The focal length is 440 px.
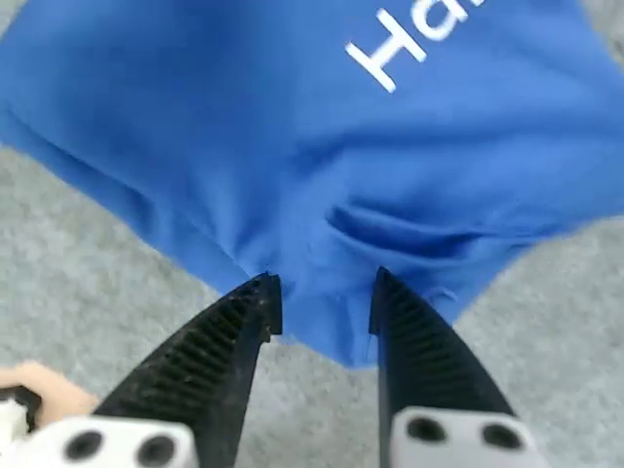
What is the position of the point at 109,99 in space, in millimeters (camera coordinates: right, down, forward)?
(-70, -46, 158)

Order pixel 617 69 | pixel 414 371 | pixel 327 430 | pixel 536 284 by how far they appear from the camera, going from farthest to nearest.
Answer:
pixel 327 430
pixel 536 284
pixel 617 69
pixel 414 371

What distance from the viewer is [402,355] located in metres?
0.099

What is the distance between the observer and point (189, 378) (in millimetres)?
91

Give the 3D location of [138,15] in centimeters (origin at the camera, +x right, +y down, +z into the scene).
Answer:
(-5.6, -7.1, 14.9)

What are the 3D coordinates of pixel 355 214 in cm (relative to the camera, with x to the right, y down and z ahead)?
(1.9, -0.5, 17.1)

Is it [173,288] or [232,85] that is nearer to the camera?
[232,85]

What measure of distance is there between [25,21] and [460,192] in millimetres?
166

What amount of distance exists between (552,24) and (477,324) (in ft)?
0.421

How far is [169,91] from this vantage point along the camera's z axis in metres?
0.157

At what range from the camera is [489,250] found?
0.559 ft

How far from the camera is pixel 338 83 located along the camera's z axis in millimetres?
155

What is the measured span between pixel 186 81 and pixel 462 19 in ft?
0.313

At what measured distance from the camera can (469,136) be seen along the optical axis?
0.162 metres

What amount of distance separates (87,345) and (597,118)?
242 mm

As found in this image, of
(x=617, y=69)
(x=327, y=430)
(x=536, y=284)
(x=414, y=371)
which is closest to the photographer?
(x=414, y=371)

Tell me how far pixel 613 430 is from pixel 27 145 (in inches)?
12.39

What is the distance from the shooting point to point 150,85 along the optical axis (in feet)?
0.514

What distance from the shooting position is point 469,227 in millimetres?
171

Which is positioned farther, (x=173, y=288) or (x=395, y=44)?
(x=173, y=288)

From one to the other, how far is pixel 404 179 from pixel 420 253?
0.030m

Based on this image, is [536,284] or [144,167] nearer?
[144,167]

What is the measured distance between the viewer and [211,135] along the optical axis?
0.163 meters
